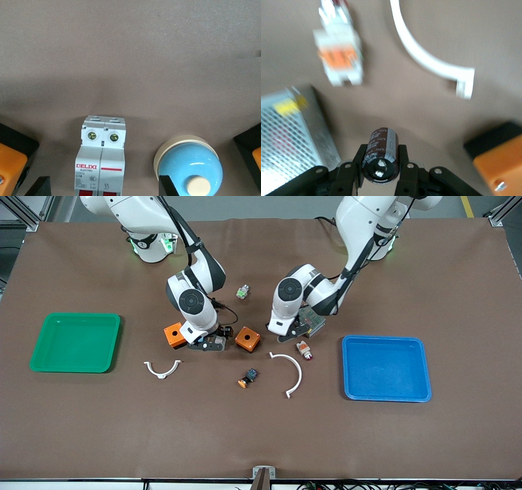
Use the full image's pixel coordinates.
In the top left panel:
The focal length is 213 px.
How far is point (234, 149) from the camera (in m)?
0.216
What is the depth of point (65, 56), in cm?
19.7
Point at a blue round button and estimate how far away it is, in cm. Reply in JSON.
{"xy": [187, 170], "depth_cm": 18.2}
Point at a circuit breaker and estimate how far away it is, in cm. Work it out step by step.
Pixel: (100, 167)
Endpoints: (74, 166), (124, 168)
Apparent span = √((124 − 74)² + (168 − 166)²) = 50 px
Physical span ≈ 3.6 cm
Distance = focal length × physical span / apparent span = 213 × 3.6 / 50 = 15.3 cm
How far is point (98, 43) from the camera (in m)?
0.194
